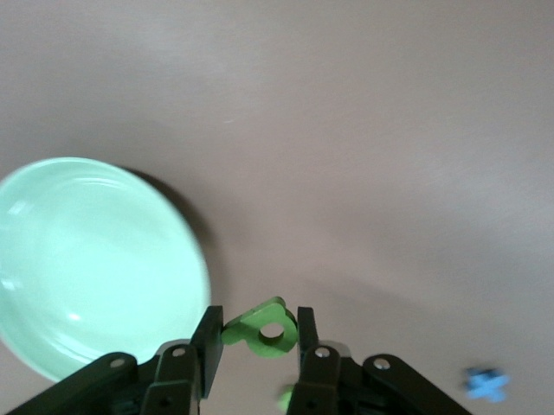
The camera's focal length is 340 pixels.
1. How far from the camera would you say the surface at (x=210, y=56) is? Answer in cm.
About 24.3 centimetres.
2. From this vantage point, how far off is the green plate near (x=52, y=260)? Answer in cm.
About 28.8 centimetres.
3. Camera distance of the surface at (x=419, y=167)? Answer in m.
About 0.242 metres.
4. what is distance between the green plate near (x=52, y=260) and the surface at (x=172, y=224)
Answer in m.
About 0.120 metres.
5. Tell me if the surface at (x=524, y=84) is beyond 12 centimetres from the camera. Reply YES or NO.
YES.
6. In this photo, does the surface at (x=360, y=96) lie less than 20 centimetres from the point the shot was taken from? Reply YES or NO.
NO.
